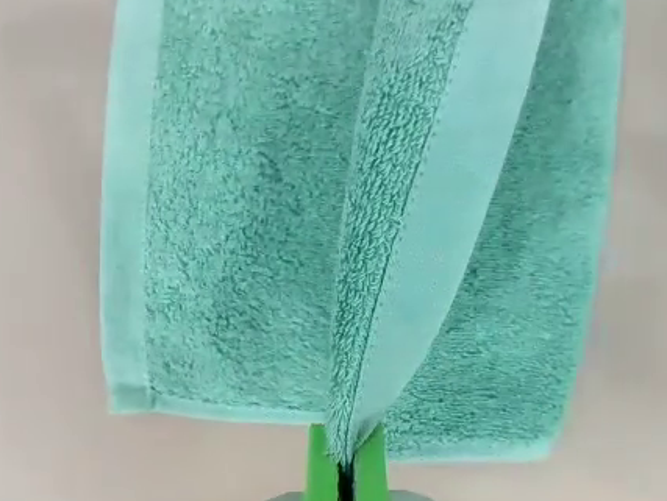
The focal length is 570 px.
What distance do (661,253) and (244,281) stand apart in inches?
6.63

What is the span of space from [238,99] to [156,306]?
79mm

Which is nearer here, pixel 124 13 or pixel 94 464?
pixel 124 13

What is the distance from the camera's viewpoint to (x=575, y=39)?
0.191m

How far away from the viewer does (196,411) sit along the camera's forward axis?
0.207m

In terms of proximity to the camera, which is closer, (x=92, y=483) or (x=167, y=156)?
(x=167, y=156)

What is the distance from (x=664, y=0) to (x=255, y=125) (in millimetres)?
173

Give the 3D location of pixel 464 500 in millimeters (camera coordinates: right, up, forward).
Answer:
(57, -107, 224)

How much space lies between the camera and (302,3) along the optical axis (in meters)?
0.184

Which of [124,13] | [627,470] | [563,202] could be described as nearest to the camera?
[124,13]

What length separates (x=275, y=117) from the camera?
0.190m

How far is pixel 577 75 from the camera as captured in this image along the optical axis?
0.635ft

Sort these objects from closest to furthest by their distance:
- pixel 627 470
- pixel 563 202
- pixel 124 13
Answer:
pixel 124 13 < pixel 563 202 < pixel 627 470

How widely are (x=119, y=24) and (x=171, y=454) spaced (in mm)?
165

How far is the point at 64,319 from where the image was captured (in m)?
0.198

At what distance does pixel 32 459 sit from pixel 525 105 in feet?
0.799

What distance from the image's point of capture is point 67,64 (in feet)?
0.597

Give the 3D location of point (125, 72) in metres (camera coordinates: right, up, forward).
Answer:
(-0.072, 0.063, 0.184)

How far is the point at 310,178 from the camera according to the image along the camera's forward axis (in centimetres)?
19.5

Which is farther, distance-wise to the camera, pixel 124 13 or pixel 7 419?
pixel 7 419

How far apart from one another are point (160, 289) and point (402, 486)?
0.126 m

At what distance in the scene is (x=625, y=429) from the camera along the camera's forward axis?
22.4 cm

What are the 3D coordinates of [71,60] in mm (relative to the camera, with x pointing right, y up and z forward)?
(-93, 70, 182)
